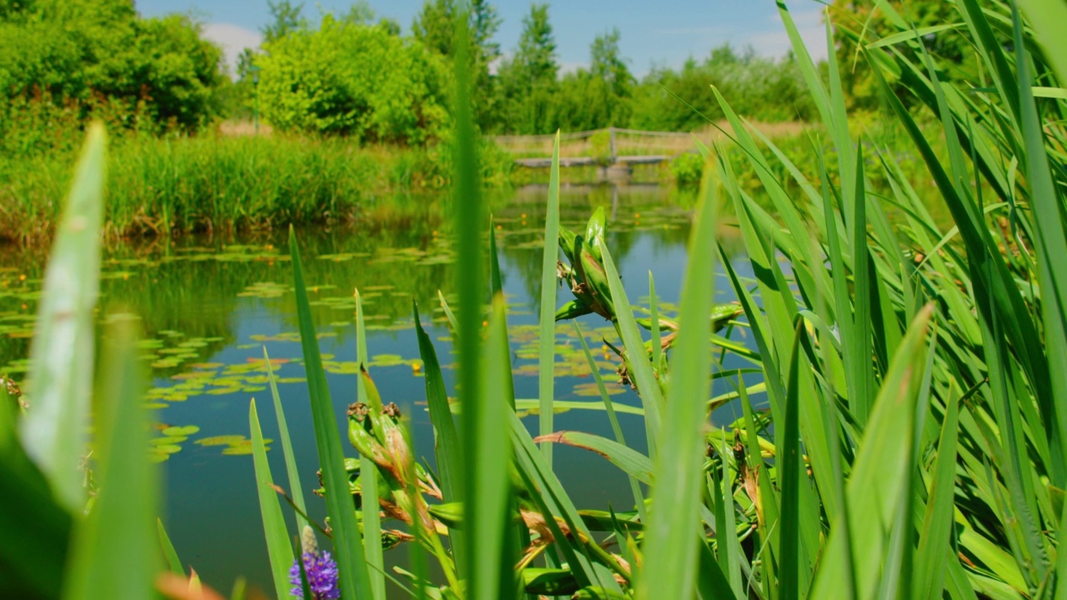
- Say how far the green reed blade seen at (468, 304) is from the tall grass blade seen at (68, 334).
- roughly 28.8 centimetres
- Give me the range from the camera to the green reed blade seen at (468, 304).
- I'd estimate 74.5 centimetres.
- How far does the camera sit from the tall grass blade seen at (68, 334)?
- Roughly 74.9 centimetres from the viewpoint.
- How far off is point (119, 396) from whoever took this picture?
- 74.3 centimetres, roughly.
- What's the depth of point (694, 402) in this frame?
- The camera is 74.8 centimetres from point (694, 402).
- Camera-to-point (528, 469) range?
- The camera is 77.1 centimetres from point (528, 469).
- At what distance from the camera does point (484, 402) appear?
- Estimated at 74.7 centimetres.
